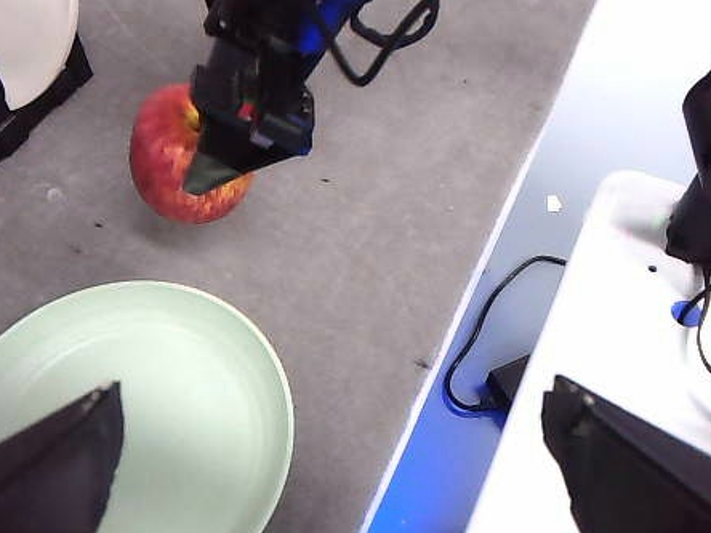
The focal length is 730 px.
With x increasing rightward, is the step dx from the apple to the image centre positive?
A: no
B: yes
B: yes
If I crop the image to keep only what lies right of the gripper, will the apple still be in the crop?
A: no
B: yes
A: no
